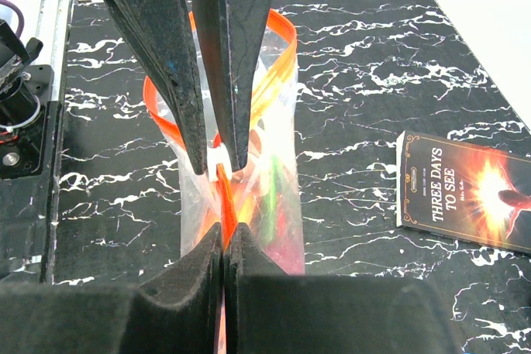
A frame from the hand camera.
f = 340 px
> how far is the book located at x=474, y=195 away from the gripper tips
43.4 centimetres
